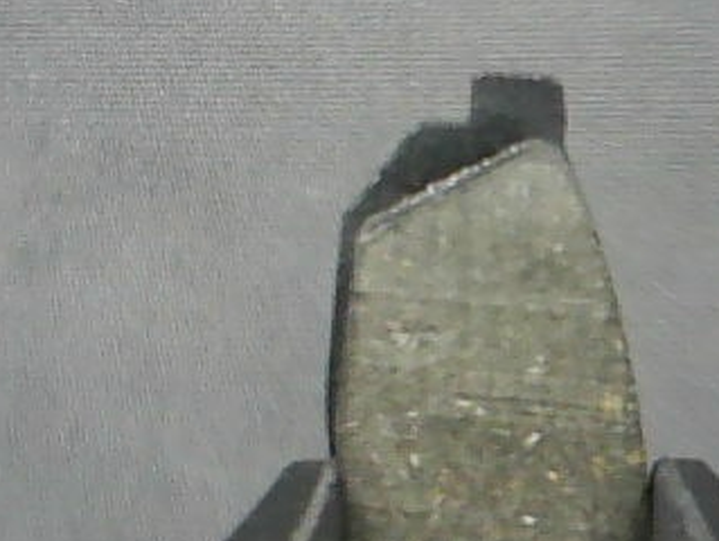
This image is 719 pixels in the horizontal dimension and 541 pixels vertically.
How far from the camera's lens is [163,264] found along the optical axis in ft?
1.032

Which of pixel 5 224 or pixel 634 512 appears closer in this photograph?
pixel 634 512

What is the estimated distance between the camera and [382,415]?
0.385 feet

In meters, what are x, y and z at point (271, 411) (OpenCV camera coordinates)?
(-0.022, 0.036, 0.290)

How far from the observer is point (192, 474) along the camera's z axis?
0.953ft

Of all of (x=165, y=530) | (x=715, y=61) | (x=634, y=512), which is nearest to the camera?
(x=634, y=512)

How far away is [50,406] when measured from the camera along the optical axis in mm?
305

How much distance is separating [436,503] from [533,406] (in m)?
0.014

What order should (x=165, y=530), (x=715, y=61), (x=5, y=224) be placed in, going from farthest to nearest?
(x=5, y=224) → (x=715, y=61) → (x=165, y=530)

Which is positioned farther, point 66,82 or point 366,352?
point 66,82

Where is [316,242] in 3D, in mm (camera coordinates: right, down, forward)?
(-11, -8, 304)

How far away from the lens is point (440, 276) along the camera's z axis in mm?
117

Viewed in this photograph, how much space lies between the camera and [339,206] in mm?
306

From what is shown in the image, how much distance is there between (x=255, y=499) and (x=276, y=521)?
0.614 feet

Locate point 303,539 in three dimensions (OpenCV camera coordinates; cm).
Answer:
(-0.5, 2.3, 9.7)

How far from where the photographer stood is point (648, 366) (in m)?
0.278

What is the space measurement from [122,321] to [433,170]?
20.4cm

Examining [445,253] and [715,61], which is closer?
[445,253]

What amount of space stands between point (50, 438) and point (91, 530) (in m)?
0.028

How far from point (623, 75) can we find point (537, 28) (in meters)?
0.030

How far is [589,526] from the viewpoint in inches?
4.56

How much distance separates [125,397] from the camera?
30.2cm

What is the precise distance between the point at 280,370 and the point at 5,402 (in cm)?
7.4
